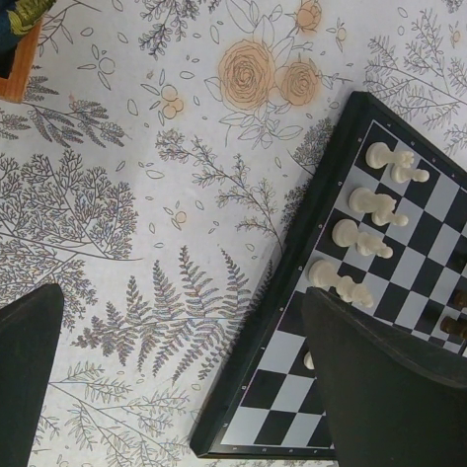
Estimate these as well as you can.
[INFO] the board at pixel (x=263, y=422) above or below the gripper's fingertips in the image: below
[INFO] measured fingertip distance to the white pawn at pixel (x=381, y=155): 207 millimeters
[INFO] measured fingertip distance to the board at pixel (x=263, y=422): 221 millimeters
